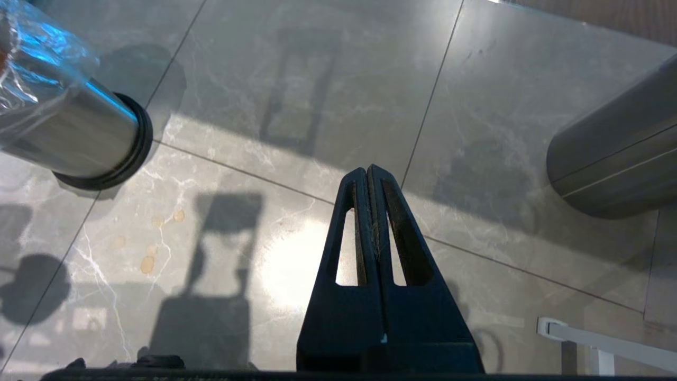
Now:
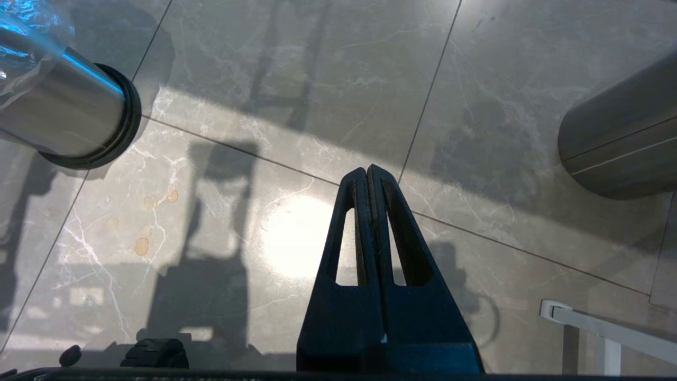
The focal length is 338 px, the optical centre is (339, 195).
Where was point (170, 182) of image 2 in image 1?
[177, 202]
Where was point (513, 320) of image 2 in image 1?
[510, 338]
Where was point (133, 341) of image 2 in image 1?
[134, 359]
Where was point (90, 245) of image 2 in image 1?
[97, 263]
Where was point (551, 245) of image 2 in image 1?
[544, 263]
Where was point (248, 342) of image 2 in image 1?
[249, 360]
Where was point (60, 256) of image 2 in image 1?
[67, 274]
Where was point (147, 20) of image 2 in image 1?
[162, 54]
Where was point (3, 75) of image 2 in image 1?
[34, 99]
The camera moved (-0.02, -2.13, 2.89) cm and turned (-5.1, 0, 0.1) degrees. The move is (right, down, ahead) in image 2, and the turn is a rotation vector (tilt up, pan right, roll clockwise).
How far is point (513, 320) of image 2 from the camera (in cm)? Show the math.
Match in image 1: (510, 338)
Lens distortion: small
Without the rotation = (510, 338) rotated by (5.1, 0, -0.1) degrees = (505, 303)
Shift in y = 303 - 320 = -17 px
Pixels from centre = 303 - 195 = 108 px
Depth = (focal length * move down - pixels from centre * move ahead) / shift = (338 * (-2.13) - 108 * 2.89) / (-17) = (-719.94 - 312.12) / (-17) = -1032.06 / (-17) = 60.7 cm
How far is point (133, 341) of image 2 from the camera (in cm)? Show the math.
Match in image 1: (134, 359)
Lens distortion: small
Without the rotation = (134, 359) rotated by (5.1, 0, -0.1) degrees = (142, 324)
Shift in y = 324 - 341 = -17 px
Pixels from centre = 324 - 195 = 129 px
Depth = (focal length * move down - pixels from centre * move ahead) / shift = (338 * (-2.13) - 129 * 2.89) / (-17) = (-719.94 - 372.81) / (-17) = -1092.75 / (-17) = 64.3 cm
